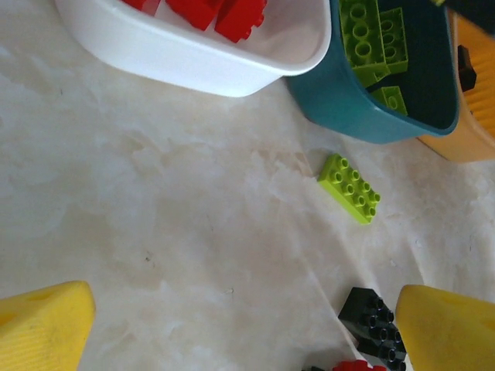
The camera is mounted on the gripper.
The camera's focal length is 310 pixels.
Question: How far does the hand have to reach forward to get level with the orange tub seen at (472, 142) in cm?
Answer: 24.0

Question: Report fingertip-to-white tub seen at (160, 48) range. (in cm)
Answer: 12.4

Question: How far does the orange tub seen at (472, 142) sit to either side of the jaws in cm?
Answer: right: 24.0

